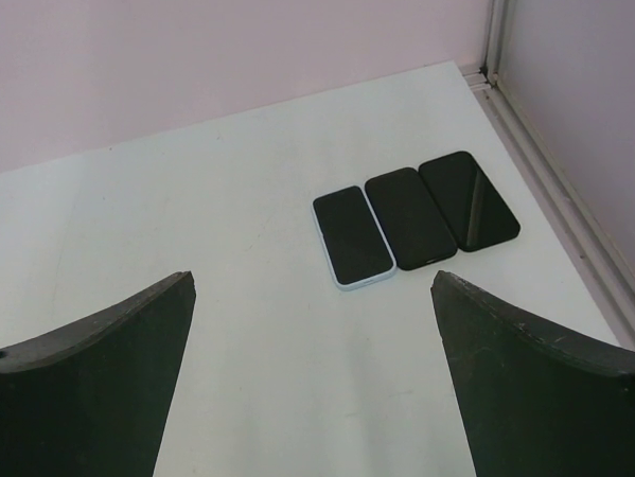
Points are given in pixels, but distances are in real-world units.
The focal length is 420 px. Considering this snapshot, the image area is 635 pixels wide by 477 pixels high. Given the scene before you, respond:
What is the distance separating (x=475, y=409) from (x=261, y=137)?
2.038ft

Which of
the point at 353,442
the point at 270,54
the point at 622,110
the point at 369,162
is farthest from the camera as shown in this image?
the point at 270,54

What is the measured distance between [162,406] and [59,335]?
4.4cm

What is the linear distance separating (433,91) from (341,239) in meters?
0.315

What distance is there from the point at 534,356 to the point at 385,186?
0.480 metres

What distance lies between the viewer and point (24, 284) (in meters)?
0.597

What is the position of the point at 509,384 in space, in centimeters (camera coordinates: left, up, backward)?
(-4.3, -3.3, -9.3)

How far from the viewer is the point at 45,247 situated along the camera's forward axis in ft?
2.077

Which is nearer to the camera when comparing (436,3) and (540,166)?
(540,166)

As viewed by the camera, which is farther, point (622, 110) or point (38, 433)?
point (622, 110)

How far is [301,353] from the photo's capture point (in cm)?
45.2

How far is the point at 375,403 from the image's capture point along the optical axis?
0.407m

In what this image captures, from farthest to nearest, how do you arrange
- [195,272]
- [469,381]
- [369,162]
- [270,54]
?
[270,54] → [369,162] → [195,272] → [469,381]

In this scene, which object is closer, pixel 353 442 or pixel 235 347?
pixel 353 442

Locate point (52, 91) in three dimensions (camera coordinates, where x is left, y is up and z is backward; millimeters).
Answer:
(432, 239, -664)

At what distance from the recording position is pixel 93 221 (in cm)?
64.7

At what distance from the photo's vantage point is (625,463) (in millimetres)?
62

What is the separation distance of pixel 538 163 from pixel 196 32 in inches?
20.87

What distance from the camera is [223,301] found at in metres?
0.512

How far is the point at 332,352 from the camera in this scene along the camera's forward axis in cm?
44.6

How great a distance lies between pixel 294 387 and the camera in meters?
0.433

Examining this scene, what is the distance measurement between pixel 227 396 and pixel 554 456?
412 mm

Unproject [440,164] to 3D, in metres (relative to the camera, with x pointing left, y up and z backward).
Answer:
(-0.164, 0.098, -0.553)
